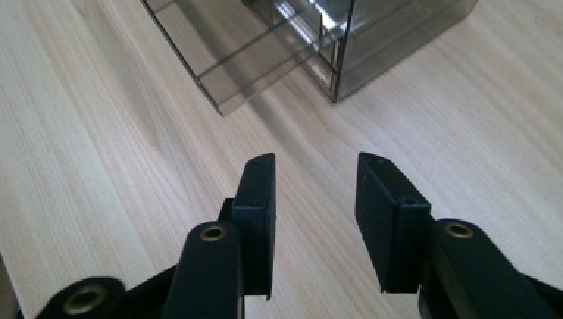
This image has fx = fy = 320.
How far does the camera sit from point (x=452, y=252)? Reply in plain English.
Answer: Approximately 6.1 centimeters.
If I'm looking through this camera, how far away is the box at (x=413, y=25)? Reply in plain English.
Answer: 19.8 centimeters from the camera.
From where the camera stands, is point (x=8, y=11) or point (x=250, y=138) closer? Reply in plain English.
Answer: Point (x=250, y=138), it seems.
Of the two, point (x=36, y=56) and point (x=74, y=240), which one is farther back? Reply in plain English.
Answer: Point (x=36, y=56) is more distant.
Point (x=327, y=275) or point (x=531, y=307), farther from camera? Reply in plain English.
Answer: Point (x=327, y=275) is the more distant one.
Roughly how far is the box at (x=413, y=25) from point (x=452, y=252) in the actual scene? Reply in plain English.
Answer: roughly 17.9 centimeters
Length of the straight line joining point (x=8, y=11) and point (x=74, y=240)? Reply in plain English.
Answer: ~21.6 centimeters
